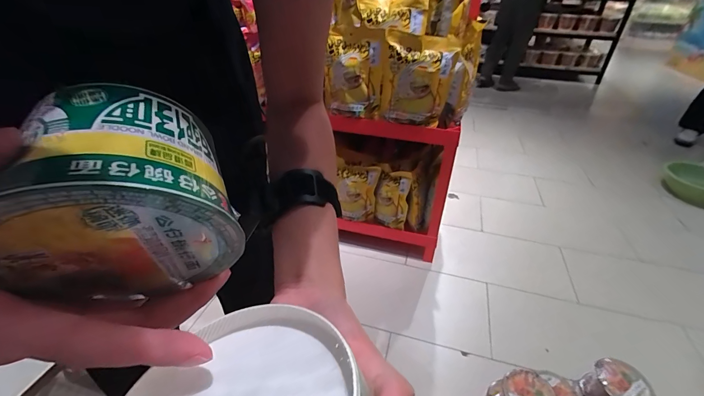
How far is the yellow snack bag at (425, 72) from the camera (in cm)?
94.3
